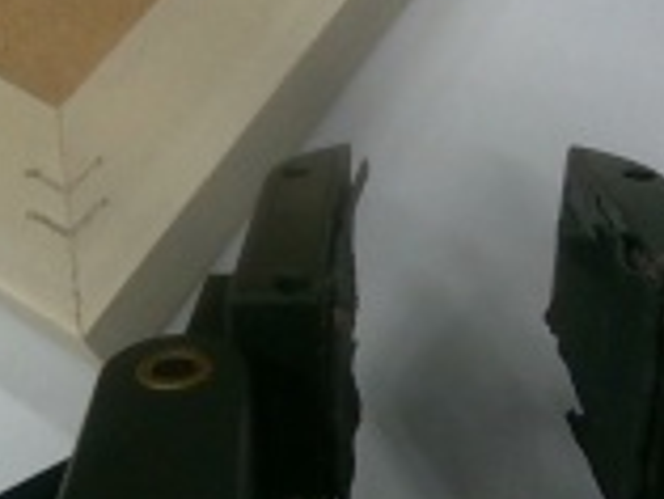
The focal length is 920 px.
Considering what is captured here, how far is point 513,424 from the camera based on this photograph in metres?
0.12

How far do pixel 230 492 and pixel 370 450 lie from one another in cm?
6.2

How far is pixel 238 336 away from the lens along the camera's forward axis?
0.238ft

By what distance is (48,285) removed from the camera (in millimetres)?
101

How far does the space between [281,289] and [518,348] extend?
0.190ft

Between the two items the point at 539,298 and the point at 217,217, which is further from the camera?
the point at 539,298

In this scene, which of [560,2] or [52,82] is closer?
[52,82]

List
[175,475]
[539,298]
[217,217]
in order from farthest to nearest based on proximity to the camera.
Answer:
[539,298], [217,217], [175,475]

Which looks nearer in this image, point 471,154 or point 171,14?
point 171,14

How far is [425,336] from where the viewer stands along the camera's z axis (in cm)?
12.4

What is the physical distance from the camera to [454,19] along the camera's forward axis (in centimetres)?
14.5

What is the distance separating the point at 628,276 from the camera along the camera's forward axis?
0.08 meters

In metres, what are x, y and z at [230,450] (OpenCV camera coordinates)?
(-0.007, 0.013, 0.062)

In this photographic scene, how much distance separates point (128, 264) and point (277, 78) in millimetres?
27

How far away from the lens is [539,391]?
12.0cm

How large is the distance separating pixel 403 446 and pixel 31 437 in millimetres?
48

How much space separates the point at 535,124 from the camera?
0.448 ft

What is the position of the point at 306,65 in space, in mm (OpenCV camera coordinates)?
(-3, -24, 116)

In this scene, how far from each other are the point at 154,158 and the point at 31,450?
45 millimetres

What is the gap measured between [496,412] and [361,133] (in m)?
0.05

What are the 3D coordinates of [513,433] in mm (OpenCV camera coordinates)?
(23, 23, 118)

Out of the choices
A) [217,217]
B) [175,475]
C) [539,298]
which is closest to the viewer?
[175,475]

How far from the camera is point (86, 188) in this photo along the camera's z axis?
97mm
